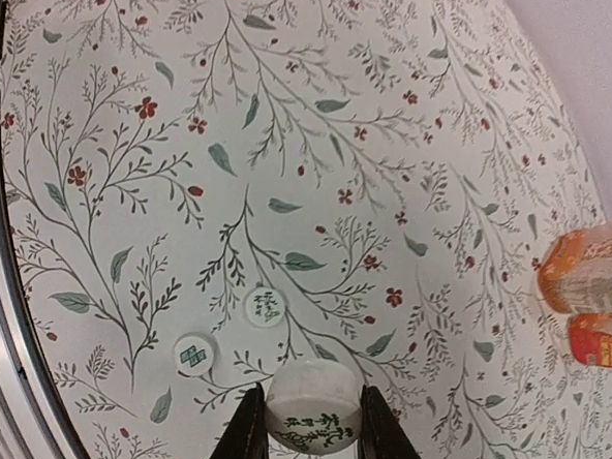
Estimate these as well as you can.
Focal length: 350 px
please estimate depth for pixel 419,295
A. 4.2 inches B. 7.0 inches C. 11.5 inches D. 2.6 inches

C. 11.5 inches

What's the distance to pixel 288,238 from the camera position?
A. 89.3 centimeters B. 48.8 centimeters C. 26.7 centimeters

C. 26.7 centimeters

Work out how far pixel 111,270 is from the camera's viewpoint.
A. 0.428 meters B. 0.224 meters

B. 0.224 meters

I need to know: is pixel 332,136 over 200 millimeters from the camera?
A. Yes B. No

A. Yes

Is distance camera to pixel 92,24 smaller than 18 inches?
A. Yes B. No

A. Yes

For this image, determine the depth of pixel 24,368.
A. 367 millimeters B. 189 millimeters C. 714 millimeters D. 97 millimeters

B. 189 millimeters

